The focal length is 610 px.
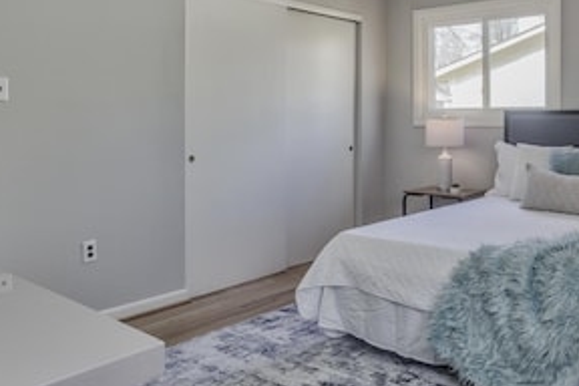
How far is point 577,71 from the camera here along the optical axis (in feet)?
13.7

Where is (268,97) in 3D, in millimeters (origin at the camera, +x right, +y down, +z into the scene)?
(-144, -719, 4553)

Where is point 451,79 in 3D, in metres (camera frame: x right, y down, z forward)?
(1.38, -0.97, 5.00)

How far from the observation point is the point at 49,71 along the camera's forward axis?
3376 millimetres

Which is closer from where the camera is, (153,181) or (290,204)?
(153,181)

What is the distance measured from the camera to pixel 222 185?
4.32 metres

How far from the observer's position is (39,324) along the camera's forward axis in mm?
1274

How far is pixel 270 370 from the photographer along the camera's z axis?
301 centimetres

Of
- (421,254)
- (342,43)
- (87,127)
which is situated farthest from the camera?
(342,43)

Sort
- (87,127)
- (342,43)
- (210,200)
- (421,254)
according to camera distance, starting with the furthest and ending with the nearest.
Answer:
(342,43)
(210,200)
(87,127)
(421,254)

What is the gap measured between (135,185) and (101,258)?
0.44 metres

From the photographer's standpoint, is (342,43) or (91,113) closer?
(91,113)

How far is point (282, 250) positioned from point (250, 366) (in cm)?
181

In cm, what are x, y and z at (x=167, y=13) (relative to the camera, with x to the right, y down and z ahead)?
(-74, -112, 382)

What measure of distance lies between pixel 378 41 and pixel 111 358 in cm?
469

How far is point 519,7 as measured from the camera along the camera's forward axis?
4431 millimetres

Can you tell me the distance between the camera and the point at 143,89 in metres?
3.78

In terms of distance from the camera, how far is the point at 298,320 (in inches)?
144

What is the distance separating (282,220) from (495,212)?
1742 mm

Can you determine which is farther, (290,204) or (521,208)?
(290,204)

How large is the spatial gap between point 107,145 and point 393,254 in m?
1.76

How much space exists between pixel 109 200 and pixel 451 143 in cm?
248

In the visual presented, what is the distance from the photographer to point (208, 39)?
409 centimetres
